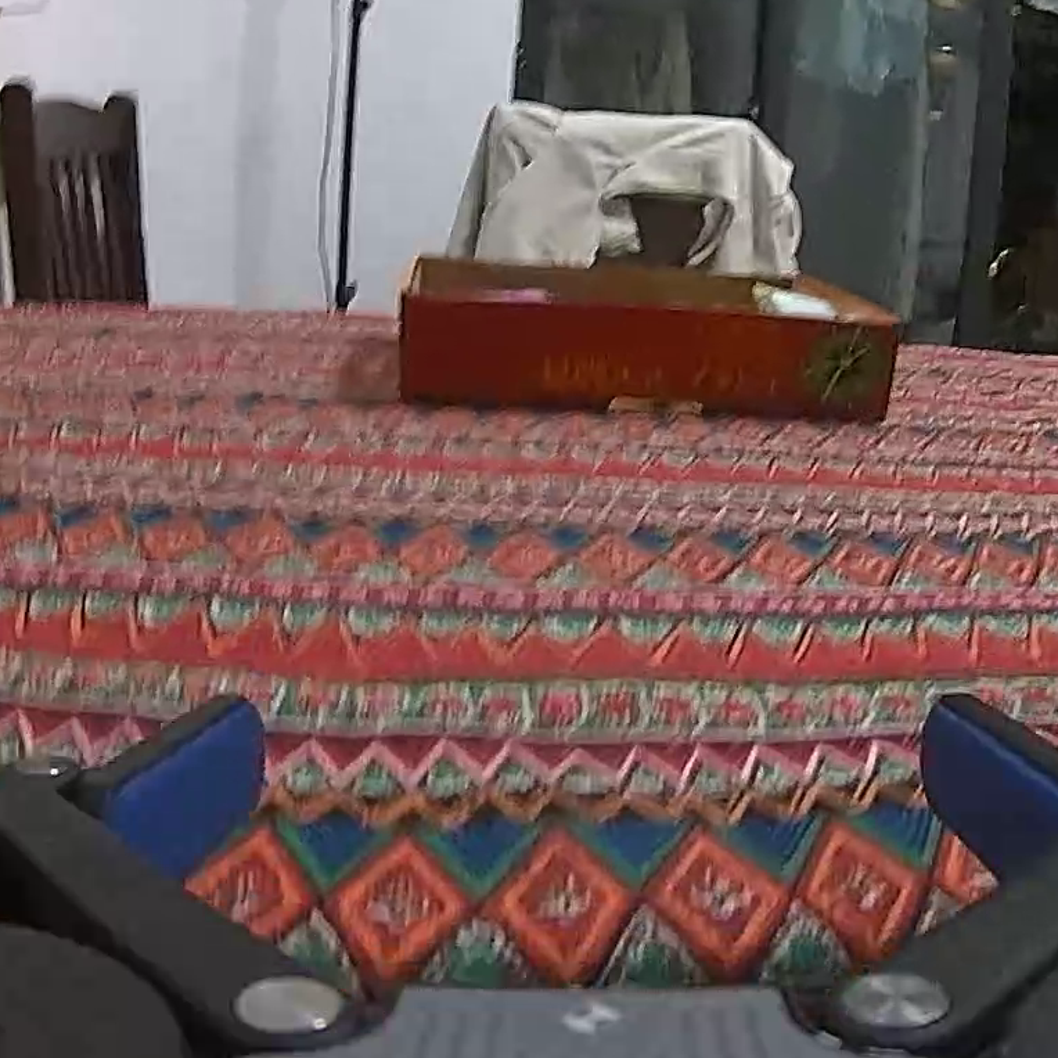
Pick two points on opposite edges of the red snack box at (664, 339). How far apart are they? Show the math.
Actual span ≈ 33.0 cm
Edge pixels: (397, 329), (898, 349)
Apparent span = √((898 - 397)² + (349 - 329)²) = 501 px
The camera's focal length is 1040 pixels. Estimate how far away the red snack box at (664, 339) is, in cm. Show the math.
Distance from the camera = focal length × actual span / apparent span = 1040 × 33.0 / 501 = 68.5 cm
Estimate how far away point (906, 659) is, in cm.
35.0
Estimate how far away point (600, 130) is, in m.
1.569
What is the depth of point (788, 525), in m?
0.481
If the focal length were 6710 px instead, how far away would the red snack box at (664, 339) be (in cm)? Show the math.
Distance from the camera = focal length × actual span / apparent span = 6710 × 33.0 / 501 = 442.0 cm
